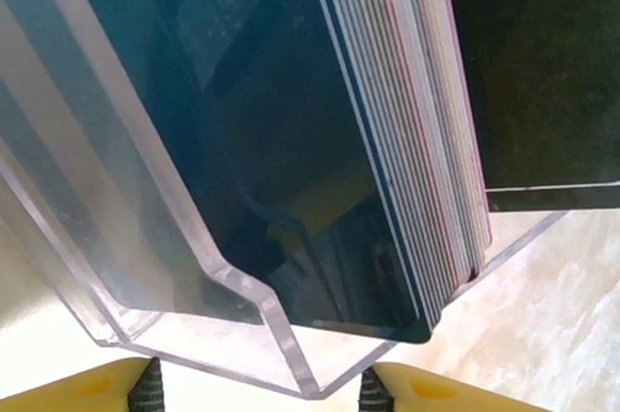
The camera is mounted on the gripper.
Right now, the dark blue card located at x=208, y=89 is 5.5 centimeters from the gripper tips.
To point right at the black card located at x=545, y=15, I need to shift 3.3 centimeters right and 6.0 centimeters up.
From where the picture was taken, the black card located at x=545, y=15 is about 6.7 centimeters away.
